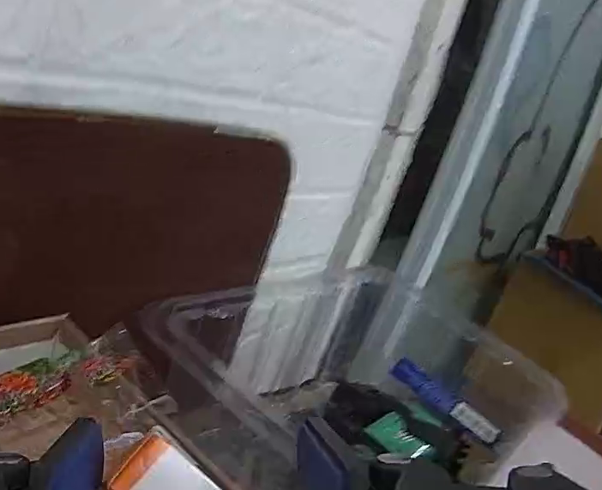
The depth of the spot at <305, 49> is 0.470 m.
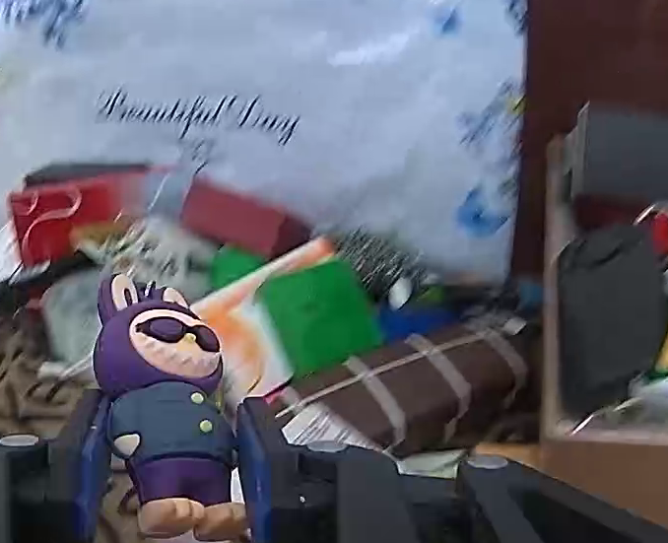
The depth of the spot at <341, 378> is 0.382 m.
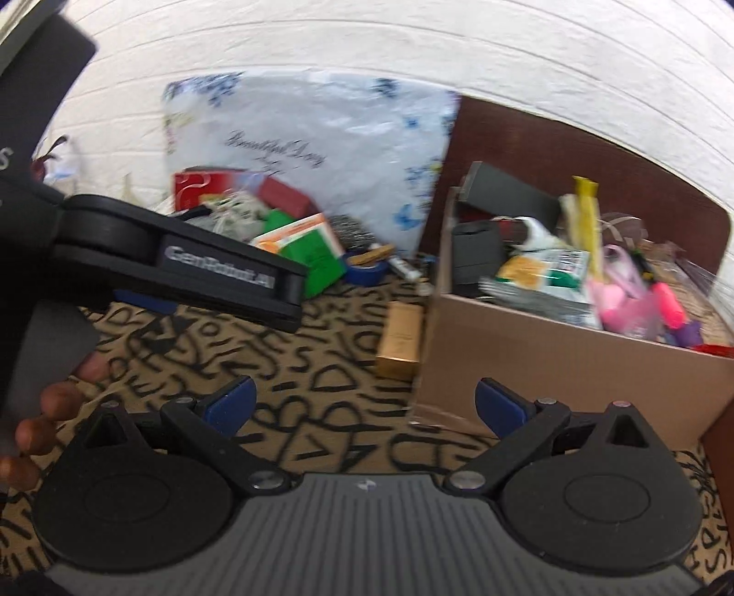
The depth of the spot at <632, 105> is 0.315 m.
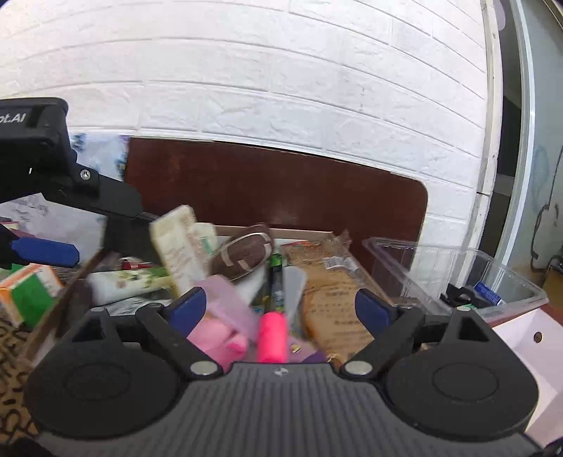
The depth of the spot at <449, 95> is 0.405 m.
